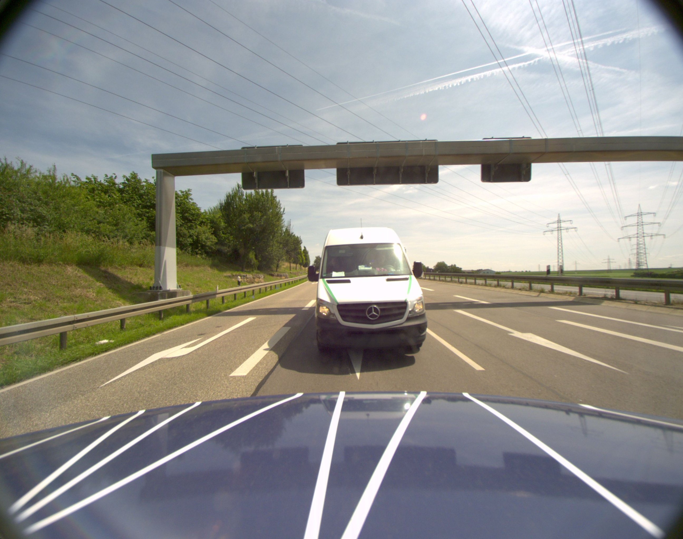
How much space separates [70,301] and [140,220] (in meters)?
9.99

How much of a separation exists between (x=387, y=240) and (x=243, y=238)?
19975 millimetres

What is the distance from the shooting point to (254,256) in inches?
1018

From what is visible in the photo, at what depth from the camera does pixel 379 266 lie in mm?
5659

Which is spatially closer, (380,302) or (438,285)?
(380,302)

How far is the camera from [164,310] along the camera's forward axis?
7491 millimetres

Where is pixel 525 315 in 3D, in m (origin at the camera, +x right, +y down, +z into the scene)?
(5.74, 1.38, 7.56)

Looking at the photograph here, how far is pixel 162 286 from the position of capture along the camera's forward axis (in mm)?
10220

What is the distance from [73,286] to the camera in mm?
8185

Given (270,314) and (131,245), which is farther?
(131,245)

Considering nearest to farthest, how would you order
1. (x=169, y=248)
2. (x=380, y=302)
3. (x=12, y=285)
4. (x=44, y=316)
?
(x=380, y=302), (x=44, y=316), (x=12, y=285), (x=169, y=248)

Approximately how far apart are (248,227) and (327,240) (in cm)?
1609

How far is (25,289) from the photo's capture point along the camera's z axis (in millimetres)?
6926

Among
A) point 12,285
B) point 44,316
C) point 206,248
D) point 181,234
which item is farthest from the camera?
point 206,248

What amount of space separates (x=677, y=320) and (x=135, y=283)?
18.8 metres

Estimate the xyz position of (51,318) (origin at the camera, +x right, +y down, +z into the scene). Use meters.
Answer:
(-7.90, 1.25, 6.51)

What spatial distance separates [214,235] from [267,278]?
24.9ft

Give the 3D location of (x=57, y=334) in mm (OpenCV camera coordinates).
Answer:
(-5639, 1232, 4742)

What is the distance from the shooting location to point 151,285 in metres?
11.2

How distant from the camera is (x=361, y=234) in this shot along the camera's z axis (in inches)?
220

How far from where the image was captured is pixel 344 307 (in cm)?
375

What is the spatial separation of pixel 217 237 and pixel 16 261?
14.4 meters
